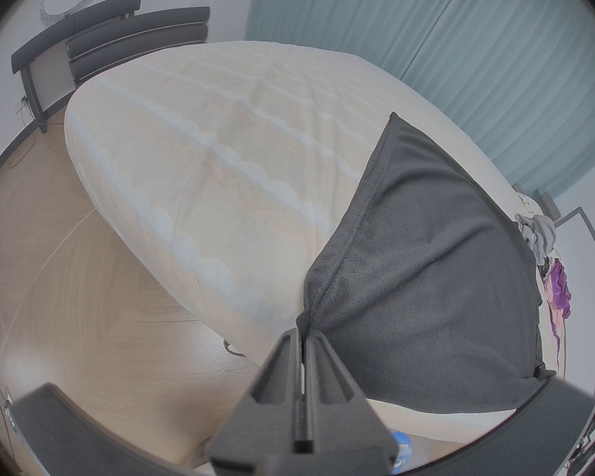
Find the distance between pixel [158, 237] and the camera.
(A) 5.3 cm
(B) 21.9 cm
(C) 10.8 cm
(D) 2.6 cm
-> C
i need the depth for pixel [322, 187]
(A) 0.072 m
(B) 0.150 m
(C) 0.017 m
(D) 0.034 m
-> B
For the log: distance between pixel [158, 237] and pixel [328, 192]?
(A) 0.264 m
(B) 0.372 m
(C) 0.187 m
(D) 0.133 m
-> D
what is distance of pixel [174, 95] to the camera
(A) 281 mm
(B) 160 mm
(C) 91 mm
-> B
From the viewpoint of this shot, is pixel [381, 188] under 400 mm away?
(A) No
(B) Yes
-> B
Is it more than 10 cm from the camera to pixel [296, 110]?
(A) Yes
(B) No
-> A
